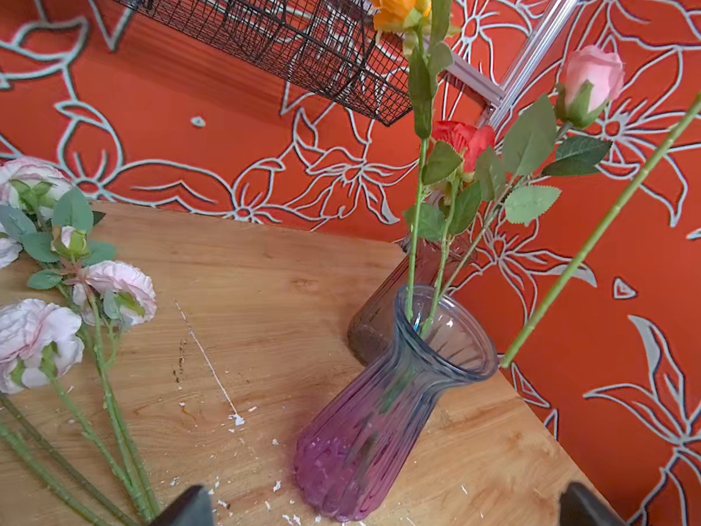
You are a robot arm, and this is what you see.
To drag the vase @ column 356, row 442 away from the pink bloom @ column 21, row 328, should I pull it leftward in the picture? No.
Between the vase and the pink bloom, which would min() with key set to pixel x return, the vase or the pink bloom? The pink bloom.
Using the usual image convention with the origin at the top-left corner, which has a smaller row index: the pink bloom or the vase? The pink bloom.
